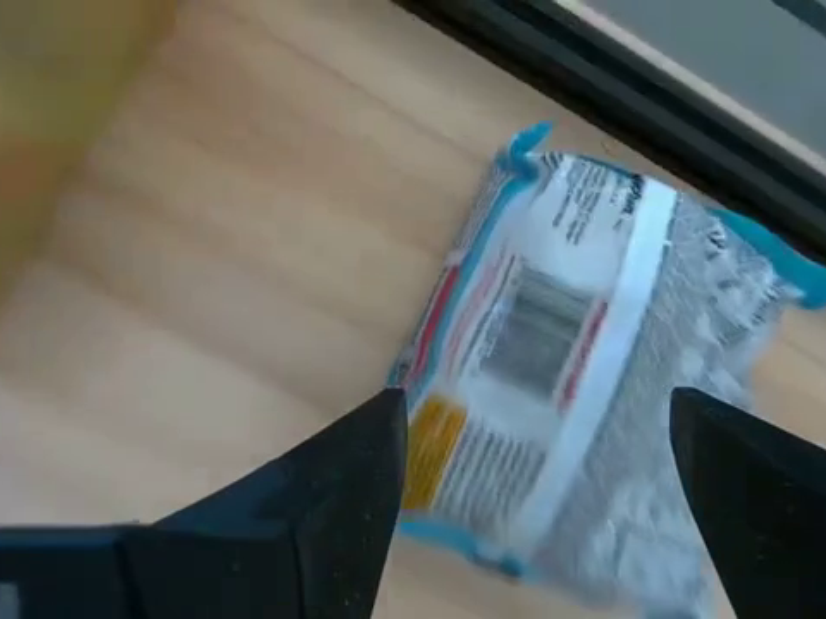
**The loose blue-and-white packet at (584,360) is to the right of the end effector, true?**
yes

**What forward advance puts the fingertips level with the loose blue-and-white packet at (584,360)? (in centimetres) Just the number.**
4.3

